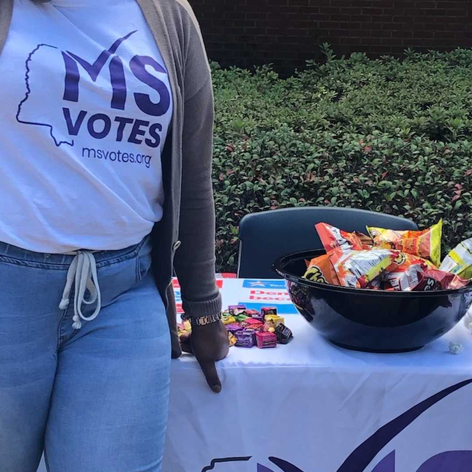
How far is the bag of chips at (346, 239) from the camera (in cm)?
280.7
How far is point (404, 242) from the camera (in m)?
2.865
